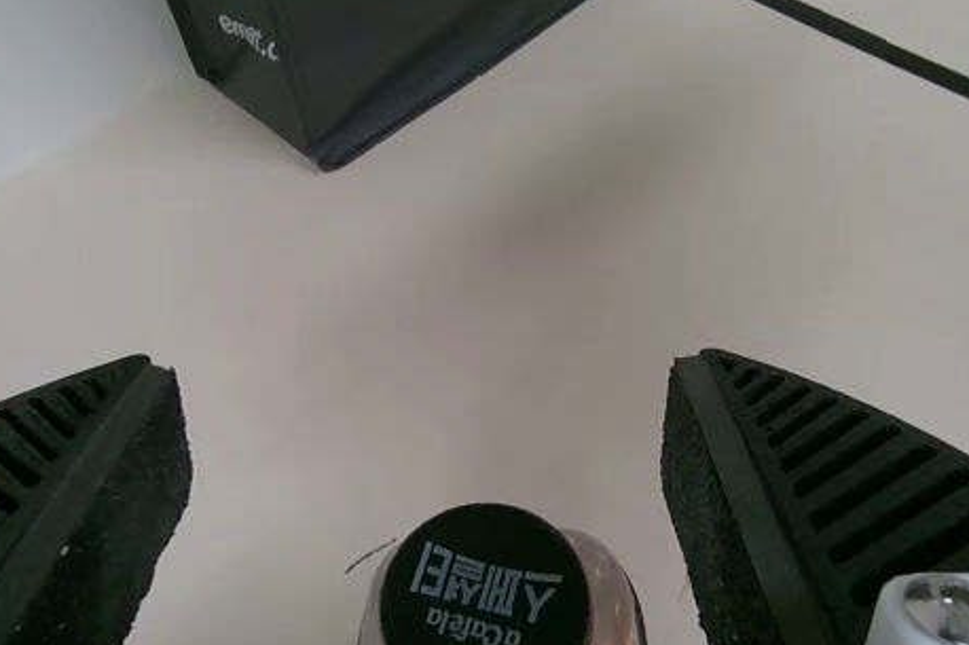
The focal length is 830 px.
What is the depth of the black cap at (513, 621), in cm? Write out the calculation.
Physical span ≈ 3.7 cm
Edges: (381, 621), (591, 621)
Apparent span = 591 - 381 = 210 px
Distance from the camera = focal length · physical span / apparent span = 830 · 3.7 / 210 = 14.6 cm
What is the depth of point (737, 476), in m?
0.09
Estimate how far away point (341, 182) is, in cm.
44.7
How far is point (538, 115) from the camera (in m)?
0.47
